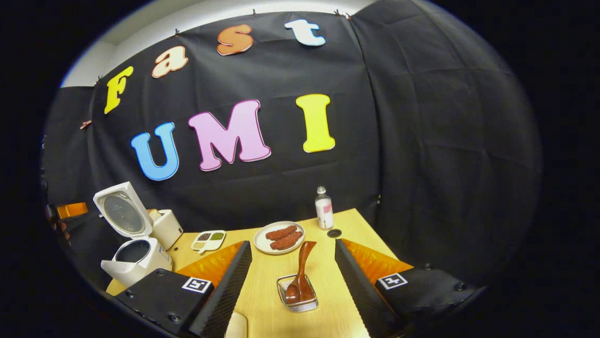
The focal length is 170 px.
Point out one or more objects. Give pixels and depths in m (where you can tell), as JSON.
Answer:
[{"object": "wooden table", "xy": [348, 227], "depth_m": 0.591}, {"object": "wire chopstick holder", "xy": [298, 294]}, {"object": "small clear bottle", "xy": [324, 208]}]

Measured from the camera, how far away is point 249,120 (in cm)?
71.4

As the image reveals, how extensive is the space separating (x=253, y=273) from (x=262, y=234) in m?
0.218

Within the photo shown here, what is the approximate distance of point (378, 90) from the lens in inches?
29.32

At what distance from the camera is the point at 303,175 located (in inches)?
32.08

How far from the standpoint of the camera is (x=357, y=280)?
7.9 centimetres

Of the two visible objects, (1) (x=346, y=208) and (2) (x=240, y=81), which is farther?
(1) (x=346, y=208)

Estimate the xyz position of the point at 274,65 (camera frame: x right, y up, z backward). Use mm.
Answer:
(-115, 572, -677)

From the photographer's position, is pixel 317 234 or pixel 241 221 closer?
pixel 317 234

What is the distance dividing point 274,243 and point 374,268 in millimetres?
547

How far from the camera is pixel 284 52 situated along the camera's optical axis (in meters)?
0.666

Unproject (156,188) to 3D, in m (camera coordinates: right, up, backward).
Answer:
(-0.798, -0.125, -0.684)

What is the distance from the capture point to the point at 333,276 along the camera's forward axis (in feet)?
1.223

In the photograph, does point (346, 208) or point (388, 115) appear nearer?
point (388, 115)

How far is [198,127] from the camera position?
26.38 inches

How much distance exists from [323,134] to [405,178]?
0.485 meters

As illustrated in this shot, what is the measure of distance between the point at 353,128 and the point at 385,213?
0.588m

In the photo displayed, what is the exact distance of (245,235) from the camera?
0.655 meters
